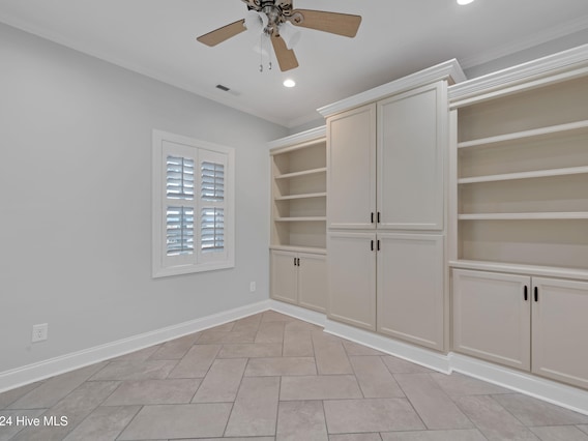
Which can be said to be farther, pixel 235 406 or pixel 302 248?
pixel 302 248

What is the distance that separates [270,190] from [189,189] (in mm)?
1283

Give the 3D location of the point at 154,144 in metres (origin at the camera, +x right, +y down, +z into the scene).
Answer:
(-1.47, -0.81, 3.01)

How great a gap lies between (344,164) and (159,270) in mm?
2326

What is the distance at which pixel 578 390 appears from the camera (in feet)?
5.97

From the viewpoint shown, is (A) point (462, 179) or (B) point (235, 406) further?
(A) point (462, 179)

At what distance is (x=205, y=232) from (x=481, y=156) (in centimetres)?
308

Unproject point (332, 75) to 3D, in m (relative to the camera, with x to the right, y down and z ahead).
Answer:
(0.43, -1.59, 2.98)

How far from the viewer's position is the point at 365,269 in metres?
2.88

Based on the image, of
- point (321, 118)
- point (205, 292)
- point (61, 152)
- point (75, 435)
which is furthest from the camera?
point (321, 118)

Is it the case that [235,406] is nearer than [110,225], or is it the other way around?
[235,406]

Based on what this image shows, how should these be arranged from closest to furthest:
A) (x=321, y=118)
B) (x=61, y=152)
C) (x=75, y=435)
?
1. (x=75, y=435)
2. (x=61, y=152)
3. (x=321, y=118)

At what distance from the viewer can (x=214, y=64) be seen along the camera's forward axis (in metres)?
2.85

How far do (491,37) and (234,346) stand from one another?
3766 millimetres

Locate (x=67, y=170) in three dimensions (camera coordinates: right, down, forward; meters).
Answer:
(-1.97, -0.44, 2.51)

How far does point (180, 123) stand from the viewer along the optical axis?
10.6ft

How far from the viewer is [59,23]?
2.31 meters

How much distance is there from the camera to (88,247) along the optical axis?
261 cm

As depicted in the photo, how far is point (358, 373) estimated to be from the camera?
235 cm

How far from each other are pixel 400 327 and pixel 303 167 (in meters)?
2.62

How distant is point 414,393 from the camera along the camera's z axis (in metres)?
2.04

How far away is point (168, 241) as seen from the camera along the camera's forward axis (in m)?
3.10

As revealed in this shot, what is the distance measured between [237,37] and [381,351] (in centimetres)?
323
